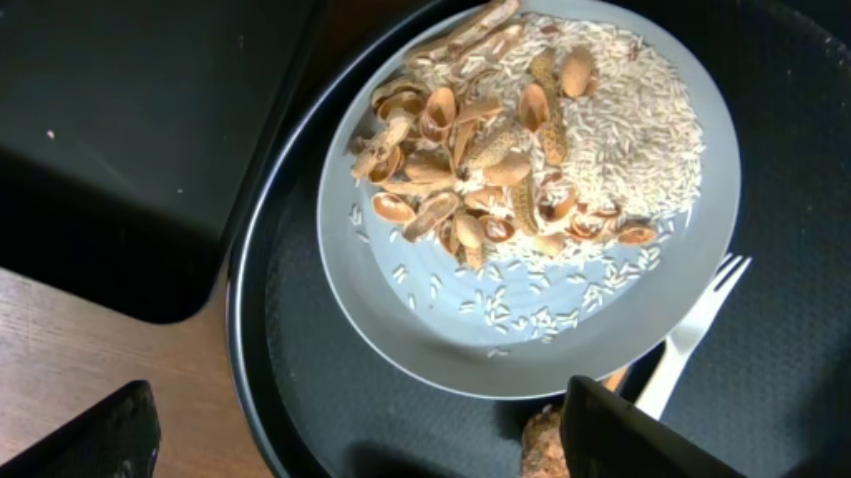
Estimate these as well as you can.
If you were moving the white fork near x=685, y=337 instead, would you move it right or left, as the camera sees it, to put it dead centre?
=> left
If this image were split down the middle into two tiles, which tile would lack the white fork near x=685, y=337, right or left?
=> left
